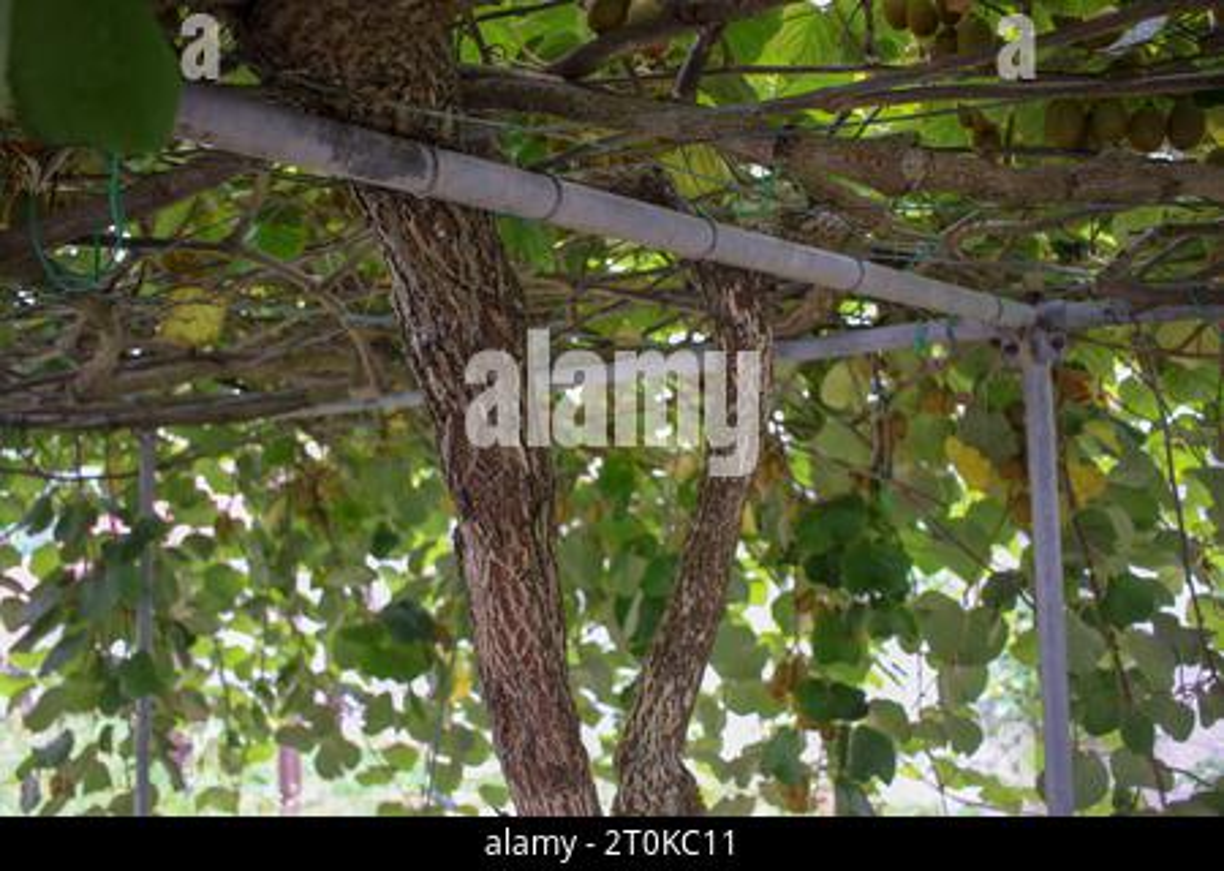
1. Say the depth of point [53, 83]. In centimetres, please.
about 308.8 centimetres
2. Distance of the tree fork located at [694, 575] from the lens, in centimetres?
about 471.9 centimetres
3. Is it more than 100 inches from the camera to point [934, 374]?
yes
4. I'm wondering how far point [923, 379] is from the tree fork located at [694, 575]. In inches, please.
about 74.8 inches
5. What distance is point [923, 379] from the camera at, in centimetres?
about 645.5 centimetres
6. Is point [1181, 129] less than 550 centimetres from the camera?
yes
